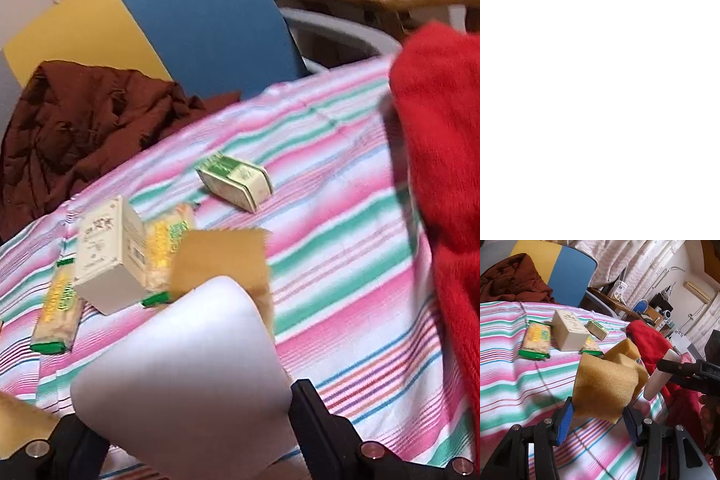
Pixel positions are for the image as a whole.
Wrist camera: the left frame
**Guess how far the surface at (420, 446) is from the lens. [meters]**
Close to 0.125 m.

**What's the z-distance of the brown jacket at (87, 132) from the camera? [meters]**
Estimated at 0.728 m.

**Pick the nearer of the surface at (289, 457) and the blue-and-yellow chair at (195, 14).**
The surface at (289, 457), by the look of it.

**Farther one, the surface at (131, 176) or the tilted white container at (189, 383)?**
I'd go with the surface at (131, 176).

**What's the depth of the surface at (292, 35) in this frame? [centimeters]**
About 81.5 cm from the camera.

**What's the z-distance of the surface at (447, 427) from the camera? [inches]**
Looks like 5.0 in.

